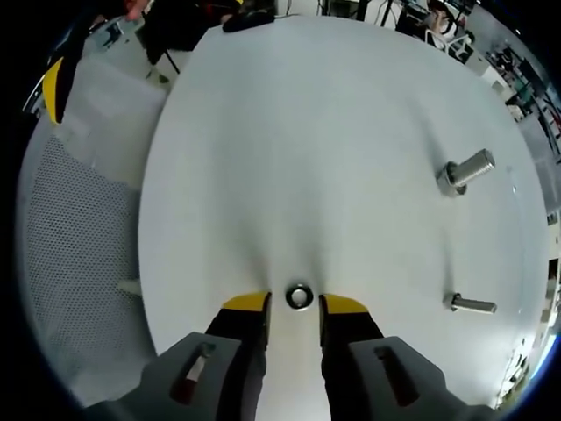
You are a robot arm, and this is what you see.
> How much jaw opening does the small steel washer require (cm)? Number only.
1.9
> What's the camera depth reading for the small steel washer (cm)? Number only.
12.1
